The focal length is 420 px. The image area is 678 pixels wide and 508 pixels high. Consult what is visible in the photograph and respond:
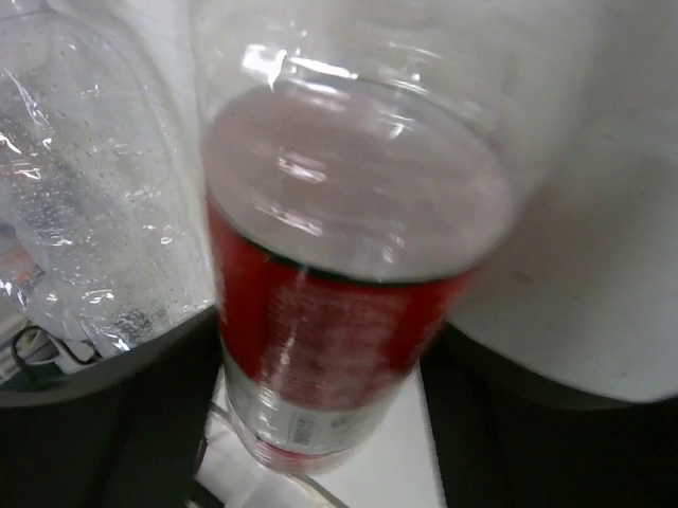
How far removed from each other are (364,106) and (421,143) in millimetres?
18

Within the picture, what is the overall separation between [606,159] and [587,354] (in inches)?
2.47

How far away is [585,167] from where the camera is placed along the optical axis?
93 mm

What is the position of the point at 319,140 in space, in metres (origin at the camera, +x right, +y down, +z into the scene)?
(-0.006, -0.034, 0.117)

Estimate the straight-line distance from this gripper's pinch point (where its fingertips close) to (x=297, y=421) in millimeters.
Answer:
49

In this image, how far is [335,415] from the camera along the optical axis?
10.4 cm

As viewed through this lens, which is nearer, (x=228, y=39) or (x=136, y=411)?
(x=136, y=411)

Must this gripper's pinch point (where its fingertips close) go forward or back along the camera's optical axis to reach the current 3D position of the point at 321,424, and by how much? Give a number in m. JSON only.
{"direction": "back", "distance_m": 0.042}

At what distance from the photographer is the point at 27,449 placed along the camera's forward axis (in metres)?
0.053

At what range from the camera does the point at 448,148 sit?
0.104 m

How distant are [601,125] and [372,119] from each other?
52mm

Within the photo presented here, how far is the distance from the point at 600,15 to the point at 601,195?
0.038 metres

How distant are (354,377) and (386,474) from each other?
0.203 m

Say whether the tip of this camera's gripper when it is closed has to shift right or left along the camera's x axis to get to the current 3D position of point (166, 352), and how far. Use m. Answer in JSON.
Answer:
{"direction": "left", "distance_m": 0.032}

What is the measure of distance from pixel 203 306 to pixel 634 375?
0.687 ft

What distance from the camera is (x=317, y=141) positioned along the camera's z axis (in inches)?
4.62

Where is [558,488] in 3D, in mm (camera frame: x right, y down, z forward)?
(29, 30, 53)

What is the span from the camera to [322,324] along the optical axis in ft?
0.272

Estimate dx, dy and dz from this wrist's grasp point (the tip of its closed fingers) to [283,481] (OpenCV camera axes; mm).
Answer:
(-48, 198, 251)

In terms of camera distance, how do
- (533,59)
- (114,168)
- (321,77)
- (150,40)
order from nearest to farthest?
1. (533,59)
2. (321,77)
3. (150,40)
4. (114,168)

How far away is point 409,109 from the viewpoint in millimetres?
103

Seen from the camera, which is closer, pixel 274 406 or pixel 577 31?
pixel 577 31

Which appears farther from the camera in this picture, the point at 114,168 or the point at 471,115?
the point at 114,168

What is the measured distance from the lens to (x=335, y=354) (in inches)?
3.48

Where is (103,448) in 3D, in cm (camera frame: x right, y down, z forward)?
(-3.7, 2.9, 6.4)

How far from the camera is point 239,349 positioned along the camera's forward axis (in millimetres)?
101

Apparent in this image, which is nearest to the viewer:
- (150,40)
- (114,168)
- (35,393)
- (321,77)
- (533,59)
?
(35,393)
